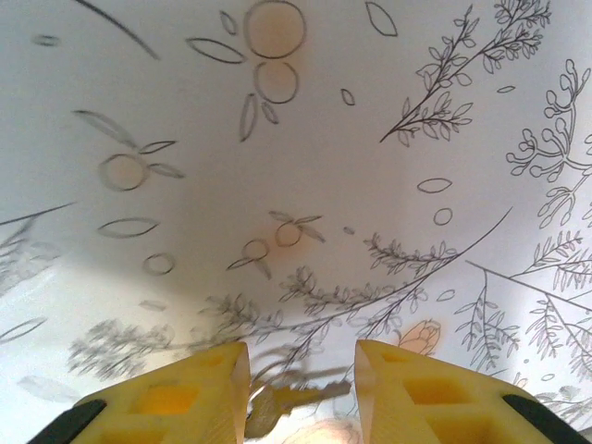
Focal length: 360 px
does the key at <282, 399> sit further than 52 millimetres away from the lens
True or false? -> true
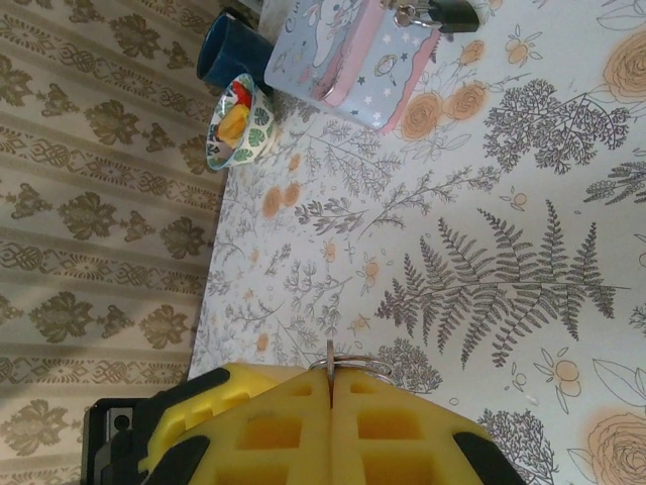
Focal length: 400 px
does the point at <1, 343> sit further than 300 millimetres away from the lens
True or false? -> true
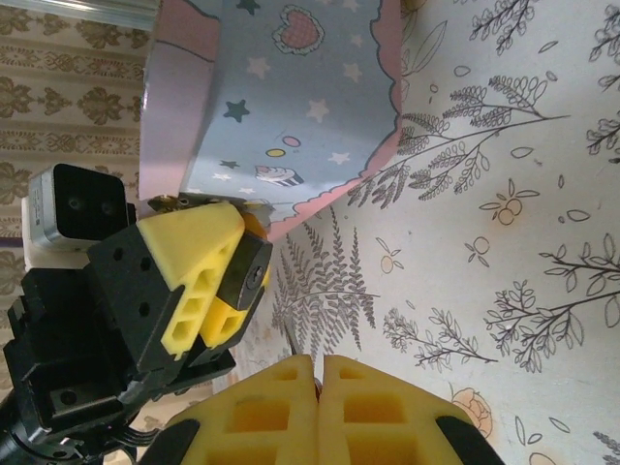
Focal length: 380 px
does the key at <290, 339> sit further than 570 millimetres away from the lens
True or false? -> false
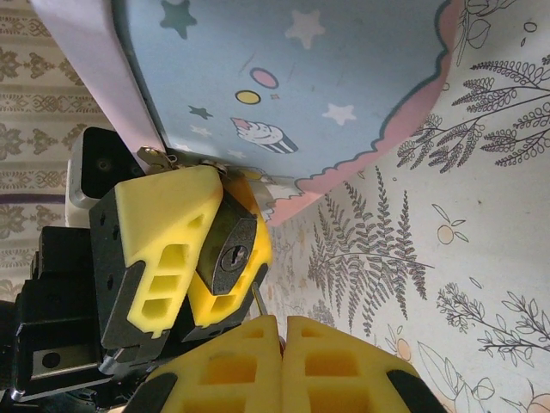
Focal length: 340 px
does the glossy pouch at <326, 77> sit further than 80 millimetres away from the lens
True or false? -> false
